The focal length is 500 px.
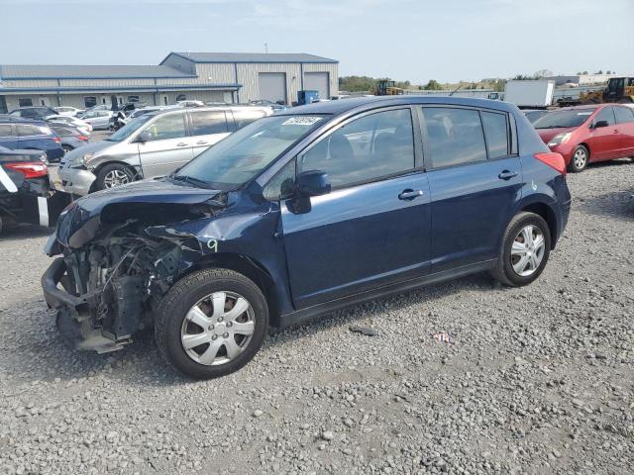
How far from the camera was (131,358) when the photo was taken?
368cm

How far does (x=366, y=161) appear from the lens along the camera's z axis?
3805mm

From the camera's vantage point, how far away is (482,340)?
384cm

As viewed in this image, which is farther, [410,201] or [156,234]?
[410,201]

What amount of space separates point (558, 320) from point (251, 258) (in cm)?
262

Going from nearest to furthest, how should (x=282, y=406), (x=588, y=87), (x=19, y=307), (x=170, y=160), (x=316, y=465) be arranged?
(x=316, y=465) → (x=282, y=406) → (x=19, y=307) → (x=170, y=160) → (x=588, y=87)

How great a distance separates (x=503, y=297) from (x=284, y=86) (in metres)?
59.1

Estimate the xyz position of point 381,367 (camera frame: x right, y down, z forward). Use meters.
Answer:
(0.46, 0.92, 3.50)

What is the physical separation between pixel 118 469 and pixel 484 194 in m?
3.38

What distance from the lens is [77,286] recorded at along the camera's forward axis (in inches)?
146

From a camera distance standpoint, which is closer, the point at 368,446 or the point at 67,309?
the point at 368,446

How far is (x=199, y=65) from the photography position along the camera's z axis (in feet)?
187

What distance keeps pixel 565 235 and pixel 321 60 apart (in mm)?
58150

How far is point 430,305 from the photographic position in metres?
4.50

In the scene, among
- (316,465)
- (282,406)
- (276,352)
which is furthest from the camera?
(276,352)

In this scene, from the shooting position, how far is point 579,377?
3.29 m

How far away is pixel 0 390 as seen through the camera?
3320 mm

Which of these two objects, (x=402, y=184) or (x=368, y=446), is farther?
(x=402, y=184)

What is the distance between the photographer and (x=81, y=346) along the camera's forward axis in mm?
3287

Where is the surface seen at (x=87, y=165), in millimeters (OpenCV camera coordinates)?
(-4312, -1350, 9320)

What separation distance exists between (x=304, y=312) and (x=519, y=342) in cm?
166

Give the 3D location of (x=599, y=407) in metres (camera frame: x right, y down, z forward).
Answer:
(1.70, 1.02, 2.98)

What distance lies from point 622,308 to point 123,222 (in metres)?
4.13
